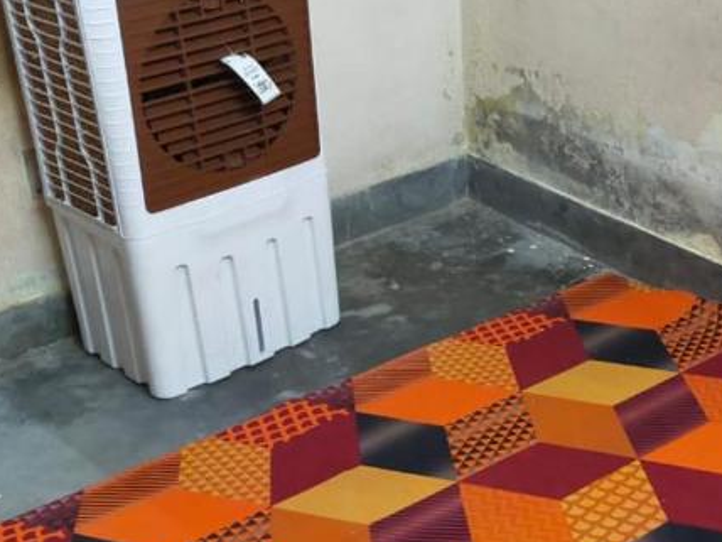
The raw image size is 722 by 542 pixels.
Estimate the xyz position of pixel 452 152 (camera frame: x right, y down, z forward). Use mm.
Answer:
(238, -302, 3313)

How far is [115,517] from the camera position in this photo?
2214 mm

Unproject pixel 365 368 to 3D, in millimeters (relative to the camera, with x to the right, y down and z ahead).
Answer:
(12, 196, 2617)

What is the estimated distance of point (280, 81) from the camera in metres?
2.48

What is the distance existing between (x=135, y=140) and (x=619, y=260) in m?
1.17

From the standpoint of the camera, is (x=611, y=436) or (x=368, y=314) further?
(x=368, y=314)

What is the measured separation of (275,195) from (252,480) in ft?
1.88

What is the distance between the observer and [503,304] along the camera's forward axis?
282 centimetres

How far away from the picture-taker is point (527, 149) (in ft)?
10.3

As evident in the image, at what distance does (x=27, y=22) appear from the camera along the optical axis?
2.41m

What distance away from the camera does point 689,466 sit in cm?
217

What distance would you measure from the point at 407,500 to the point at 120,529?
0.47 metres

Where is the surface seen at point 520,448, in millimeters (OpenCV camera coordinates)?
(283, 313, 2276)

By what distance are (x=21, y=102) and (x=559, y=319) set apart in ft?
3.82

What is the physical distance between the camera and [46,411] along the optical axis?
257 cm

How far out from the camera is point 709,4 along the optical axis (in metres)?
2.50

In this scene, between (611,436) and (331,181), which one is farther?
(331,181)

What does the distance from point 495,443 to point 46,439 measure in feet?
2.73

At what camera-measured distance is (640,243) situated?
285cm

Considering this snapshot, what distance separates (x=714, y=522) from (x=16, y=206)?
151cm

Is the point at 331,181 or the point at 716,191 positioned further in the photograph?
the point at 331,181
